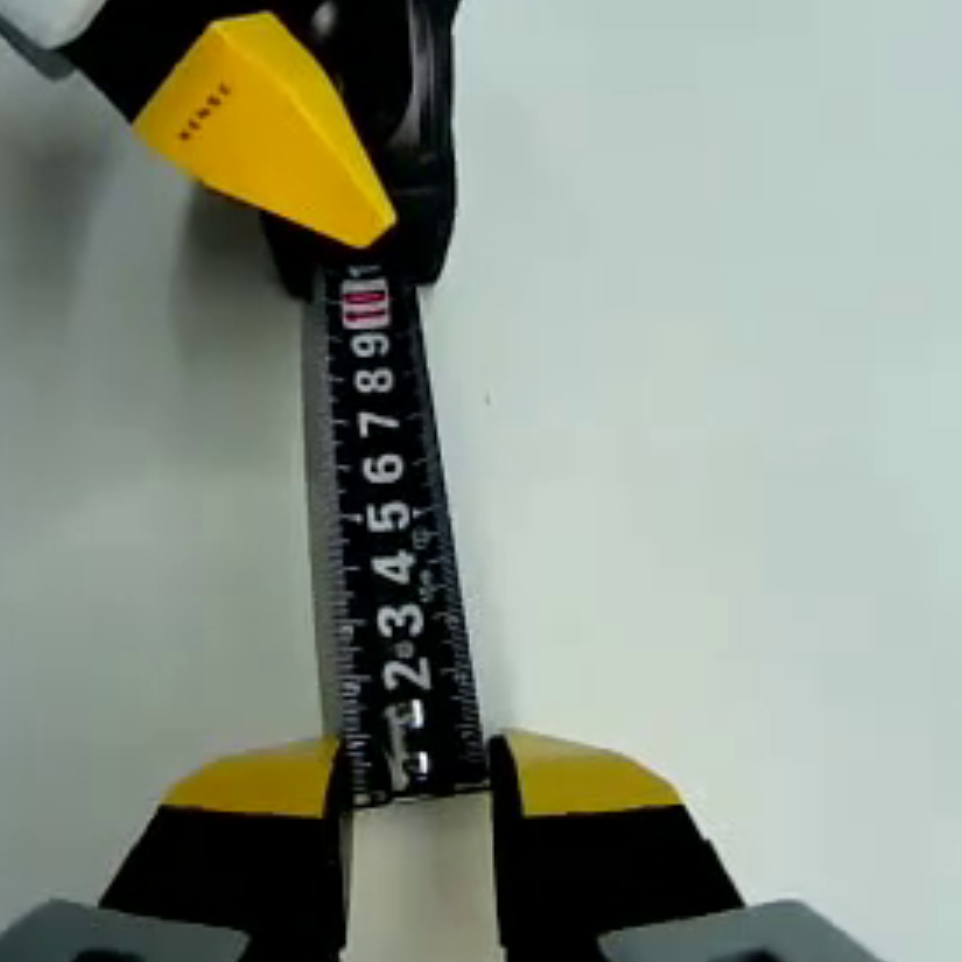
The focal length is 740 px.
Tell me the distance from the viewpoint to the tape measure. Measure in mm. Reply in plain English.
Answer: Close to 131 mm.
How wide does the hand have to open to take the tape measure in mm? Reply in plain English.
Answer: Best guess: 25 mm.
